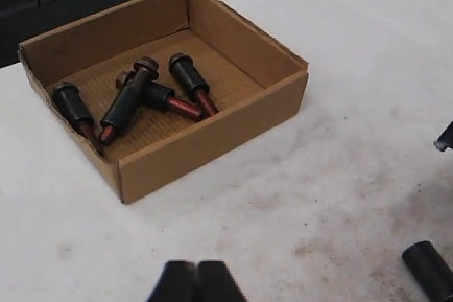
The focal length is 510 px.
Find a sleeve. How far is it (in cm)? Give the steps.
Pixel: (434, 275)
Endpoints: (419, 286), (447, 266)
Size in the image = √((447 - 419)² + (286 - 266)²) = 34 px
True size ≈ 1.8 cm
Depth = focal length × true size / size in the image = 510 × 1.8 / 34 = 27.0 cm
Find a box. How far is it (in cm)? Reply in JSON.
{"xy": [216, 135], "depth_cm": 33.5}
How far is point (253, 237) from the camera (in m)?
0.308
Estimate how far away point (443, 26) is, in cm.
45.5
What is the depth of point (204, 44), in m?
0.445
